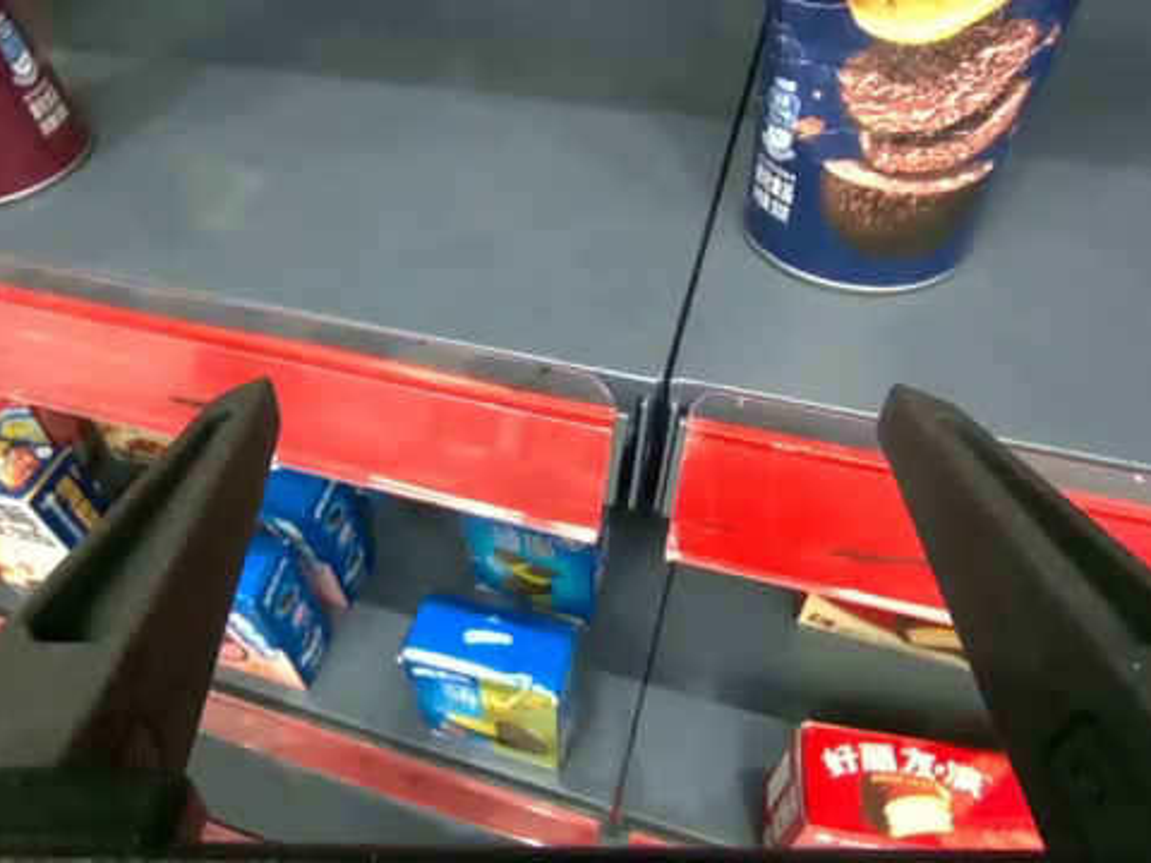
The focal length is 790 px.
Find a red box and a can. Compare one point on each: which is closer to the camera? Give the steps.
Red box: at (871, 789), depth ≈ 42.7 cm
Can: at (898, 82), depth ≈ 19.2 cm
Comparison: 19.2 < 42.7
Closer: can
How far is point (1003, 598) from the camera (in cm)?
9.2
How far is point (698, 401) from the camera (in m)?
0.208
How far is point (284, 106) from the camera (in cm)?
32.1
